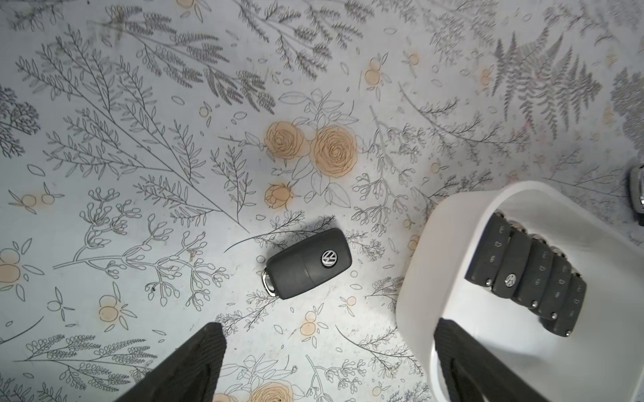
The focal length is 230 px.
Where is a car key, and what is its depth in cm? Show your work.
Pixel: (316, 258)
Opposite edges: (264, 286), (347, 243)
Size in pixels = √((347 − 264)² + (286 − 243)²) = 93 px
Real size ≈ 7.3 cm
Depth = focal length × real size / size in pixels = 230 × 7.3 / 93 = 18.1 cm
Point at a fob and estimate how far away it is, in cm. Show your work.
Pixel: (517, 252)
Opposite edges: (502, 297), (524, 229)
Size in pixels = √((524 − 502)² + (297 − 229)²) = 71 px
Real size ≈ 6.6 cm
Depth = focal length × real size / size in pixels = 230 × 6.6 / 71 = 21.4 cm
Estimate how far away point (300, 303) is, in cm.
18.7
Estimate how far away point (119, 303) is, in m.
0.154
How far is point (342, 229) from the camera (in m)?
0.191
